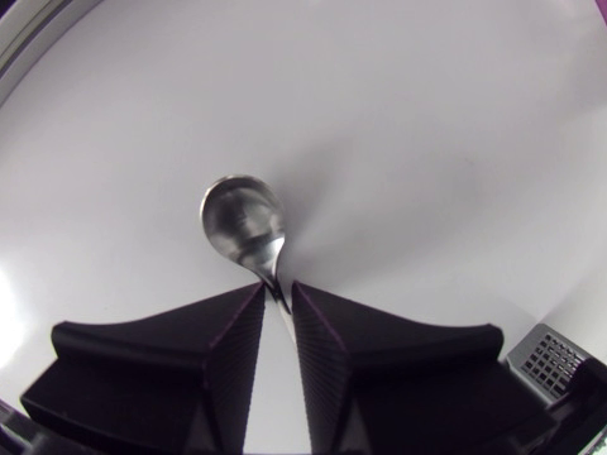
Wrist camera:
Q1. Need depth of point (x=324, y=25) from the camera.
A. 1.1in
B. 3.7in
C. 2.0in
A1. B

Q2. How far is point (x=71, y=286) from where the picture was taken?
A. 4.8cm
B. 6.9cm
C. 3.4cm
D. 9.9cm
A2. D

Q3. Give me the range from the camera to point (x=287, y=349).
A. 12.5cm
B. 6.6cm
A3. A

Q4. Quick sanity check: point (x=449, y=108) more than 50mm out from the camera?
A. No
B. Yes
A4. B

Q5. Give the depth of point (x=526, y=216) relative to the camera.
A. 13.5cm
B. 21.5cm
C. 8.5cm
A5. A

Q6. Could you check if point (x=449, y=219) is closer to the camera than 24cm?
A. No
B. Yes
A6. B

